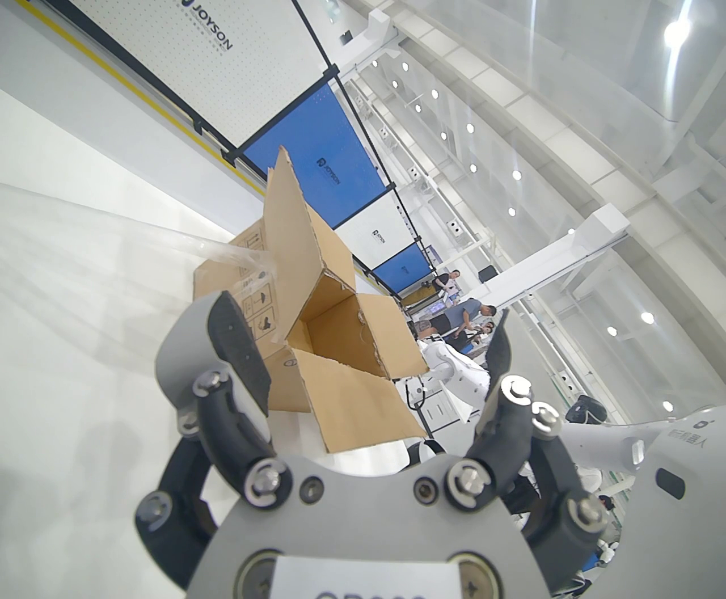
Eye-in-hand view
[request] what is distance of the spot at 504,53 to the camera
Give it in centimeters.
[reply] The spot at 504,53 sits about 511.8 centimeters away.
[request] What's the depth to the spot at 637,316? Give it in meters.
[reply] Approximately 5.013 meters.
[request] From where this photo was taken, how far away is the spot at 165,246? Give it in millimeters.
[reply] Depth: 428 millimeters.
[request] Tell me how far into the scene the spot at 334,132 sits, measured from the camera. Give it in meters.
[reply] Approximately 2.493 meters.
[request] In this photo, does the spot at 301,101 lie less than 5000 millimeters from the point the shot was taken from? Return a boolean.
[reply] True
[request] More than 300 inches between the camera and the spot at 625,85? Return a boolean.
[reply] False
